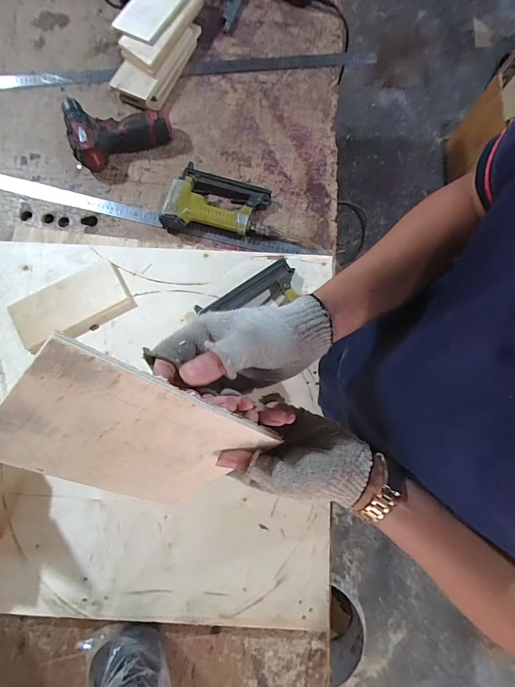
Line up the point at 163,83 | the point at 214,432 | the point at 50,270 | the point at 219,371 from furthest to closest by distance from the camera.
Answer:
the point at 163,83 → the point at 50,270 → the point at 214,432 → the point at 219,371

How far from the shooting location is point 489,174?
1.023 feet

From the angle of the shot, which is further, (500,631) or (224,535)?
(224,535)

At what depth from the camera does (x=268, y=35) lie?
0.765 m

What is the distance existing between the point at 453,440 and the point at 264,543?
41.6 centimetres

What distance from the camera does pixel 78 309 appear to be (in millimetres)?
624

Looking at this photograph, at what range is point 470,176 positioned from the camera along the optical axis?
0.360 metres

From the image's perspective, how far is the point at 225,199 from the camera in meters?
0.701

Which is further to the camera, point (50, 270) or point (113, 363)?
point (50, 270)

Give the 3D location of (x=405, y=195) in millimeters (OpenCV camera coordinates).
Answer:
(633, -633, 1474)

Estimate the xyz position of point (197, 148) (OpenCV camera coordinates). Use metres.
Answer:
(-0.125, -0.408, 0.722)

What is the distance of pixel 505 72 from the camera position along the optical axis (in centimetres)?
110.7

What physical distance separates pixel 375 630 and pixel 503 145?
60.83 inches

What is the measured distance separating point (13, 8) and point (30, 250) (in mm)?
612

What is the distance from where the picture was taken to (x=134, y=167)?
2.357 feet

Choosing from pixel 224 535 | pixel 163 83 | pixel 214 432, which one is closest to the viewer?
pixel 214 432

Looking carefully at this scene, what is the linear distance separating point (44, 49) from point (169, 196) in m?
0.492

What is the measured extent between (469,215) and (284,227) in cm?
40.2

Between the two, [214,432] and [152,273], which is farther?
[152,273]

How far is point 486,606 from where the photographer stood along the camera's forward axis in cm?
31.7

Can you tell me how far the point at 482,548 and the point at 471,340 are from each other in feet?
0.698

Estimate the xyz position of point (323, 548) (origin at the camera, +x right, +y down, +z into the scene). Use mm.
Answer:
(111, 345, 579)

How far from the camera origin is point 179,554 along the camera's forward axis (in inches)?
22.53
